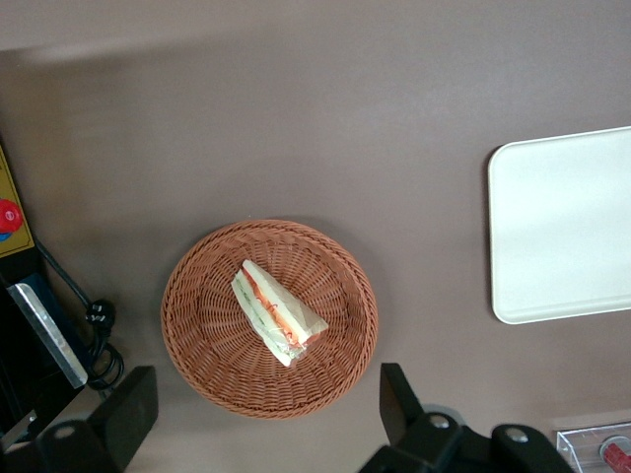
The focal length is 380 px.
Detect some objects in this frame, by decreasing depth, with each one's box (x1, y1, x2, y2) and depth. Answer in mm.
brown wicker basket: [162, 220, 378, 419]; 569 mm
white tray: [489, 127, 631, 324]; 535 mm
wrapped sandwich: [232, 260, 328, 367]; 458 mm

